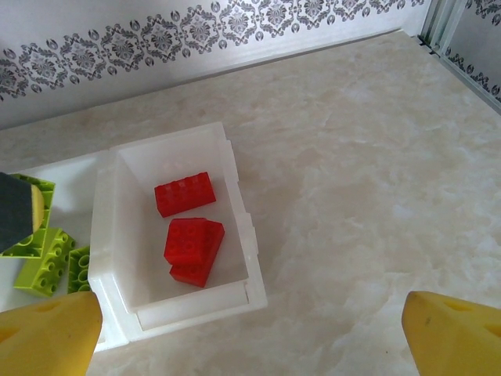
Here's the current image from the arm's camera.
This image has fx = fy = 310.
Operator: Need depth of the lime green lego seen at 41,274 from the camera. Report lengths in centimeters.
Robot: 29.5 cm.
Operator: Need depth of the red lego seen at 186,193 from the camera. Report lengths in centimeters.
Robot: 34.2 cm.
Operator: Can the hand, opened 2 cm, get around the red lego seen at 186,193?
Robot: No
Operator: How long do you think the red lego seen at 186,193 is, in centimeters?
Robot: 6.4 cm end to end.
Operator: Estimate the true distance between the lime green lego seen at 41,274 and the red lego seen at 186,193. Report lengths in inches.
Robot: roughly 6.3 in
